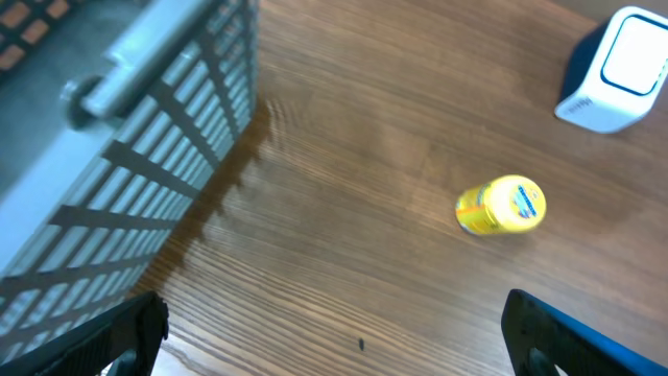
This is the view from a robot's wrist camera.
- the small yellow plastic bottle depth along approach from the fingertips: 21.9 centimetres
